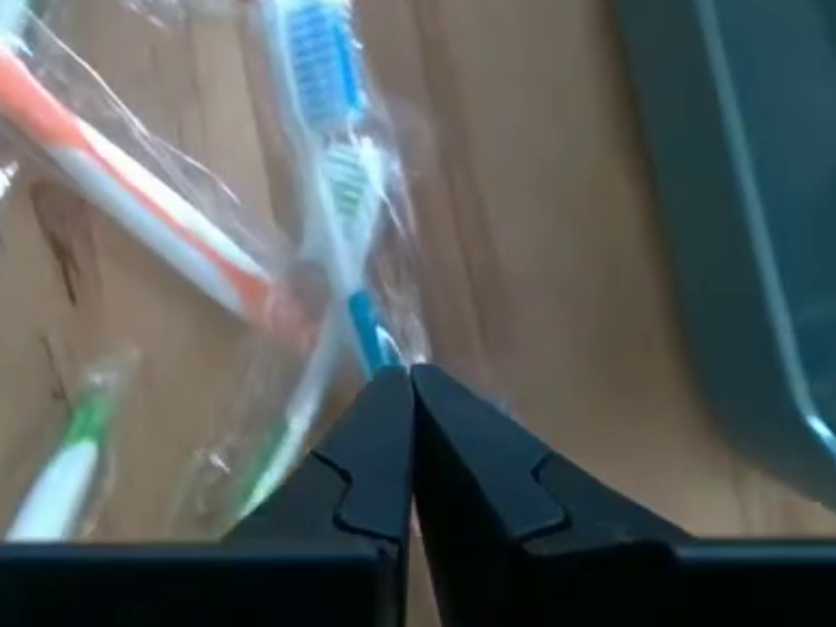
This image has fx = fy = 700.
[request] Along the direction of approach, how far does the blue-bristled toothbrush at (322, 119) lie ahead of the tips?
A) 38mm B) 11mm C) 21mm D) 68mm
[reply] D)
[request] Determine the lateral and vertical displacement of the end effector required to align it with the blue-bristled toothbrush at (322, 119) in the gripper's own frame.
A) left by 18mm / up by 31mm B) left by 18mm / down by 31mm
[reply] A)
